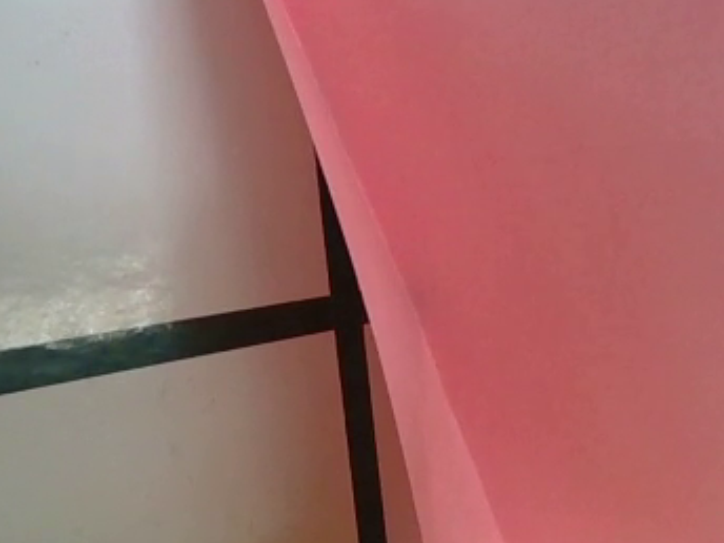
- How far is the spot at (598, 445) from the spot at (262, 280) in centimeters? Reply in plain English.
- The distance separating the spot at (598, 445) and the spot at (262, 280) is roughly 5.2 cm.
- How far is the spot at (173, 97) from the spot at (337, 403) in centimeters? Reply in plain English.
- The distance separating the spot at (173, 97) and the spot at (337, 403) is roughly 3.8 cm.
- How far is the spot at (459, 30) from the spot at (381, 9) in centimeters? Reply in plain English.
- The distance separating the spot at (459, 30) and the spot at (381, 9) is roughly 0.9 cm.
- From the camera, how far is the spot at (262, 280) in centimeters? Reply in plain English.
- The spot at (262, 280) appears at a camera distance of 9.2 cm.
